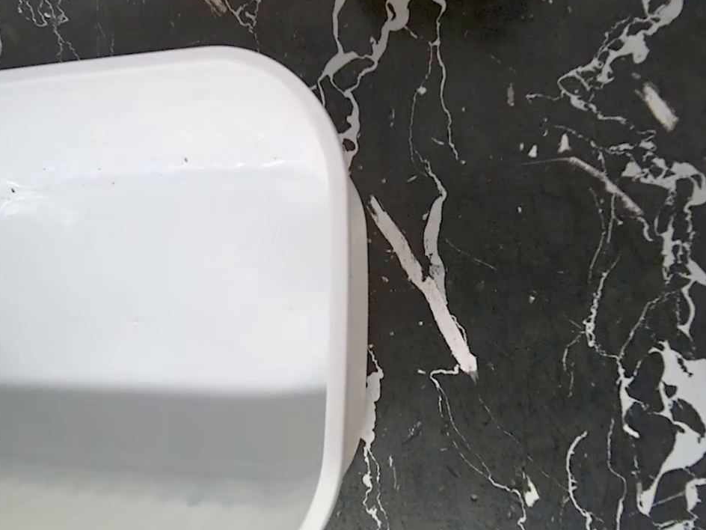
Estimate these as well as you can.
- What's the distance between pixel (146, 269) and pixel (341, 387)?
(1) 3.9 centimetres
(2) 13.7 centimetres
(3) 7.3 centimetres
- (2)
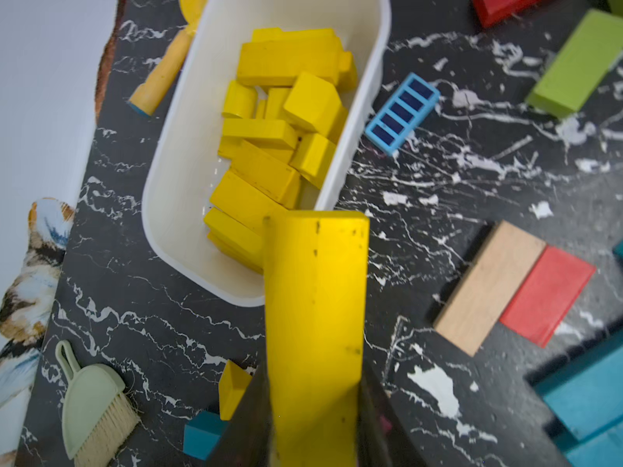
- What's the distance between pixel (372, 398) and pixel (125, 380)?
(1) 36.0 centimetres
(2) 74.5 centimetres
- (1)
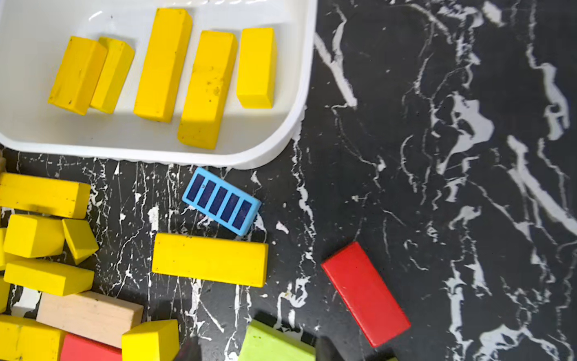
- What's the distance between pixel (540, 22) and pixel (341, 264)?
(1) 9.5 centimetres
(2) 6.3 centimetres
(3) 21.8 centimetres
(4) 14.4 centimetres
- (3)
